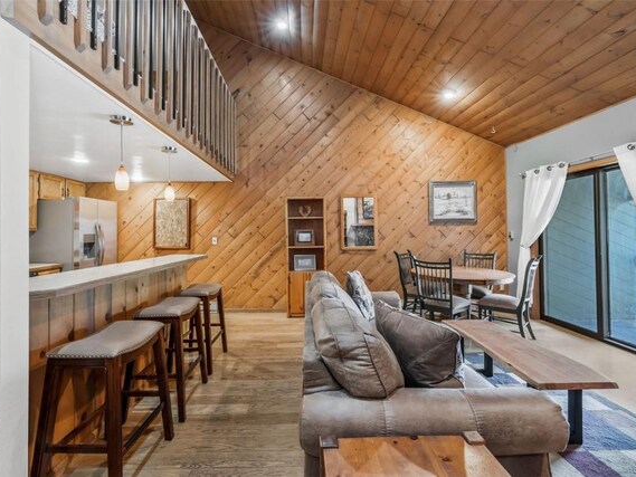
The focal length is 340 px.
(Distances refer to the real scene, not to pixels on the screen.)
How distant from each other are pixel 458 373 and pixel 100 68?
241 cm

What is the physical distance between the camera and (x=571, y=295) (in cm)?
467

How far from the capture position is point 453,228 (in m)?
5.63

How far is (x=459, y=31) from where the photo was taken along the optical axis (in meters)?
3.47

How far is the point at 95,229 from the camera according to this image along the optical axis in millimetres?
4568

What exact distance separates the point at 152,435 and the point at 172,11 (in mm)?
3196

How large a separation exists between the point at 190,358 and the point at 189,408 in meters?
1.05

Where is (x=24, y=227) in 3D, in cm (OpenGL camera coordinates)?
(-116, 4, -131)

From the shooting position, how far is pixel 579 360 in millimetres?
3488

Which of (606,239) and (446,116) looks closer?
(606,239)

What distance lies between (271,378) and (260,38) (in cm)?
493

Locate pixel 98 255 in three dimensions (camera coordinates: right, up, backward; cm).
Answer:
(-304, -23, -462)

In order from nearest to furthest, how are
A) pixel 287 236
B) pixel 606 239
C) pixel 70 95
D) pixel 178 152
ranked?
1. pixel 70 95
2. pixel 178 152
3. pixel 606 239
4. pixel 287 236

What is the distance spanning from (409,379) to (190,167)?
3658 millimetres

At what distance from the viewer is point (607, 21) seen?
278 cm

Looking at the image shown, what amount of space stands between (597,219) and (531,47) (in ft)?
7.23

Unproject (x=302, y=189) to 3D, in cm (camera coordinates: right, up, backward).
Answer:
(-26, 80, -555)

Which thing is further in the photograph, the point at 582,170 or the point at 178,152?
the point at 582,170

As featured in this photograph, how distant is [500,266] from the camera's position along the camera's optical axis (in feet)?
18.5

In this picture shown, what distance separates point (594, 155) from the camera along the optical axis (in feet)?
13.0

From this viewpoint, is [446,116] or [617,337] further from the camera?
[446,116]

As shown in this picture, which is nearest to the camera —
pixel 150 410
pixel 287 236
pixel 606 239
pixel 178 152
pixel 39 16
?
pixel 39 16

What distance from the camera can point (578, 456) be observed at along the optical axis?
2.03 m
